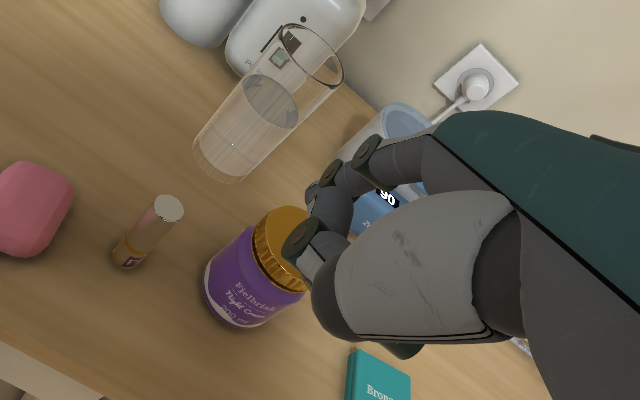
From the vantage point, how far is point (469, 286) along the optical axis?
0.273 ft

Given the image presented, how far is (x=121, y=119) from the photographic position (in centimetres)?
42.6

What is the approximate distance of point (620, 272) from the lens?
6.0 cm

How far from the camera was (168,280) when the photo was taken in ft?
1.229

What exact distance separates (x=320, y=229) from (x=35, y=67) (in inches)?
14.13

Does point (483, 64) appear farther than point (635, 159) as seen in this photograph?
Yes

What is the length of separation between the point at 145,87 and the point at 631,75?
611 mm

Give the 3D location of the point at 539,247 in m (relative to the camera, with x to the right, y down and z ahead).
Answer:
(0.032, 0.007, 0.072)

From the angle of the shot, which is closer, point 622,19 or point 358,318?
point 358,318

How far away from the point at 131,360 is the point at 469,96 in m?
0.545

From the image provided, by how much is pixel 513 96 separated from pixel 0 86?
0.620m

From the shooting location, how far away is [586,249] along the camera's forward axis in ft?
0.214

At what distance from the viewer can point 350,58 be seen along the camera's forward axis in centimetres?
71.6

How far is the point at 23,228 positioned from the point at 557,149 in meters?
0.302

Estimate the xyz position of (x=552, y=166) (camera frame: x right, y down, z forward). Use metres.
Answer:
(0.039, -0.006, 0.083)

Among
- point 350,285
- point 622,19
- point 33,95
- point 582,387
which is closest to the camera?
point 582,387

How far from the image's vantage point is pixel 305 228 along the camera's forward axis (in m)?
0.152

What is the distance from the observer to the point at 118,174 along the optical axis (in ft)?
1.295

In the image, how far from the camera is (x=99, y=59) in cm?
44.5

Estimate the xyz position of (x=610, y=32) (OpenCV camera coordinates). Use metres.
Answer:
(0.369, -0.213, 0.621)

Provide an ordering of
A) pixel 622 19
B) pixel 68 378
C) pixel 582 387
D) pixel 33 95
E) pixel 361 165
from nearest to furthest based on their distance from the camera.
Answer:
pixel 582 387 < pixel 361 165 < pixel 68 378 < pixel 33 95 < pixel 622 19

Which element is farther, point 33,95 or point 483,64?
point 483,64

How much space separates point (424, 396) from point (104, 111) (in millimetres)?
405
